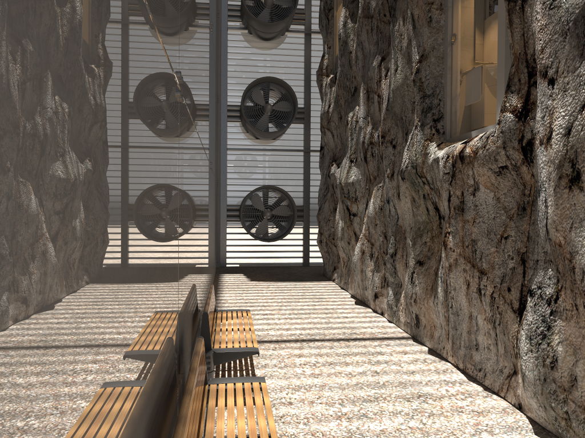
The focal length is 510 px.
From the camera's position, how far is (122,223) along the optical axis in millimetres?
1519

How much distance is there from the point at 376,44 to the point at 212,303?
562 centimetres

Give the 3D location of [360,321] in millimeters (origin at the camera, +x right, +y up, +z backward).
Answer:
(1074, -1613, -7971)

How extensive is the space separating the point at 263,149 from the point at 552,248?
475 inches

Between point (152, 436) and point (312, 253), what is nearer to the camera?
point (152, 436)

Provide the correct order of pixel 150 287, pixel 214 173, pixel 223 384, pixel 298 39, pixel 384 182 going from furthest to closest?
pixel 298 39 → pixel 214 173 → pixel 384 182 → pixel 223 384 → pixel 150 287

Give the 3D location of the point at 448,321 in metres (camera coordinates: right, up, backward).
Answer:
(1.77, -1.16, -5.74)

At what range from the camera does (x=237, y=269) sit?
1478cm

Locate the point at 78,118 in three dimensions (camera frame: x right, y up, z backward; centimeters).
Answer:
(-45, 21, -107)

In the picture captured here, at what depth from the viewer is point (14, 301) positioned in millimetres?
752

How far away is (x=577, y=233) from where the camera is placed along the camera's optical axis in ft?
11.6

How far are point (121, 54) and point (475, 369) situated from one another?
492cm

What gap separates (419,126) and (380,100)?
2.18m

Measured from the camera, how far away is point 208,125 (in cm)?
789

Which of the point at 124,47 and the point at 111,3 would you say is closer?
the point at 111,3

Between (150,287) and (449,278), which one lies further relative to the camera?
(449,278)

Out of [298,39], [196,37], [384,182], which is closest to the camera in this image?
[196,37]

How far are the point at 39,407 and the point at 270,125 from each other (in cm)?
1516

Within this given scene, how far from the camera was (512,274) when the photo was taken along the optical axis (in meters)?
4.60

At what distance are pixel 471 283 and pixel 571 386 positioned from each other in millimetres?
1629

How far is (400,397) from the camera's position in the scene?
15.5 feet

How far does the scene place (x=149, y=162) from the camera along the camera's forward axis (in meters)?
2.04

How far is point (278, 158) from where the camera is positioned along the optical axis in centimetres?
1572
